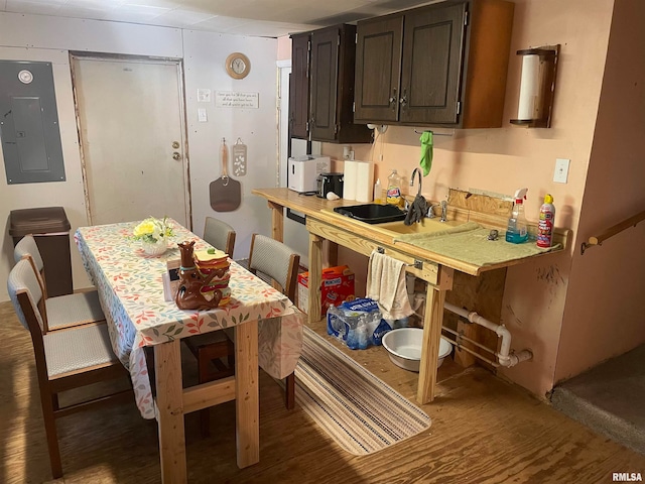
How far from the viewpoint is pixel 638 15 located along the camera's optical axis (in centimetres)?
220

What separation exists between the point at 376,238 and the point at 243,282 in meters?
0.85

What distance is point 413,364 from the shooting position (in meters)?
2.81

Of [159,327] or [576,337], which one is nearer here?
[159,327]

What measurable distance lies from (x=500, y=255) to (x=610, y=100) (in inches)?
34.0

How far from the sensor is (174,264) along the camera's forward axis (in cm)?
185

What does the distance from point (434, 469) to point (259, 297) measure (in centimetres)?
105

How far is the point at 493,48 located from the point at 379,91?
71cm

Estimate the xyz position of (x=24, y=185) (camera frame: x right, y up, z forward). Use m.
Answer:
(-2.21, 0.42, 3.65)

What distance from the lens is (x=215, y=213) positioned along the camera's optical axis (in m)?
4.54

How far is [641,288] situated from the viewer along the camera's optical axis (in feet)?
9.31

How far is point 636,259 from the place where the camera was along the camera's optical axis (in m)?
2.74

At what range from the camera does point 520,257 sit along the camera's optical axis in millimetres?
2199

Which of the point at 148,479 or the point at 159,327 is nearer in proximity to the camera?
the point at 159,327

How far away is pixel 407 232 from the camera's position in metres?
2.95

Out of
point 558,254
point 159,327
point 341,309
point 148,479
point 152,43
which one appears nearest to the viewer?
point 159,327

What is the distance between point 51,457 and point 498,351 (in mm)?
2234

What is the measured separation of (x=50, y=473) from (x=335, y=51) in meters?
2.77

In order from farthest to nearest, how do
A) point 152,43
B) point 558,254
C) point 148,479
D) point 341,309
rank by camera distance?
point 152,43, point 341,309, point 558,254, point 148,479

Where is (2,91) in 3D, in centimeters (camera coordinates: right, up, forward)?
(-225, 106, 346)

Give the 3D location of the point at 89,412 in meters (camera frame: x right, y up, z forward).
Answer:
(-1.15, -0.85, 2.43)

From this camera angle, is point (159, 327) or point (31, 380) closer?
point (159, 327)

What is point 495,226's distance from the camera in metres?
2.67
